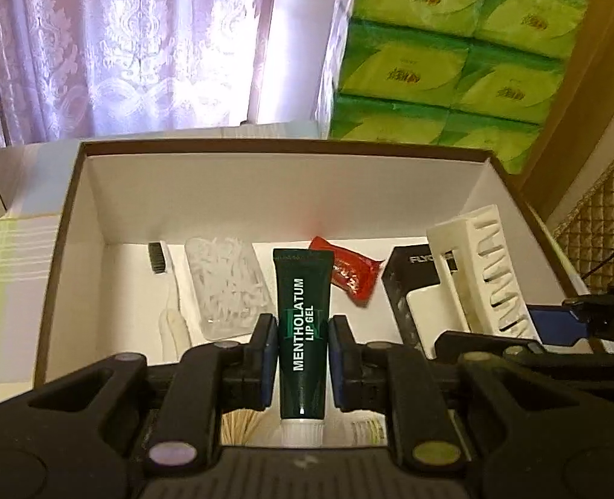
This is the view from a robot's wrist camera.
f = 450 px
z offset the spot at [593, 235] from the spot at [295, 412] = 25.4 inches
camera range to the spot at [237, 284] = 13.8 inches
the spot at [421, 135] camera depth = 18.8 inches
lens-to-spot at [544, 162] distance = 31.2 inches
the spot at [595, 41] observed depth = 22.6 inches
